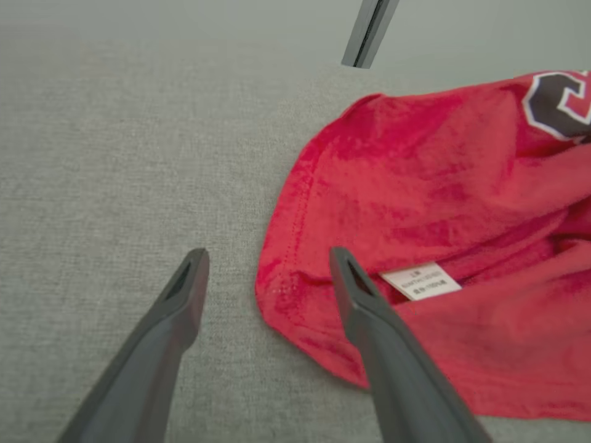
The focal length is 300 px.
So how far away from us is the garment @ <468, 234> in this picture? Use centimetres. Just the number. 14.4
So how far away from us is the spot at pixel <96, 332> in this picture? Use centimetres. Just the number. 10.5
So how far away from us is the spot at pixel <391, 82> in this picture? Use centimetres. Just the number. 32.5
So how far away from us is the spot at pixel <207, 102> in this picture? Use centimetres. Just the number. 21.6
So how far away from us is the spot at pixel <147, 201> in this picture? Use centimetres. Just the number. 14.6
So how far away from us is the spot at pixel <426, 390> in this picture? Use centimetres. Just the number. 5.9
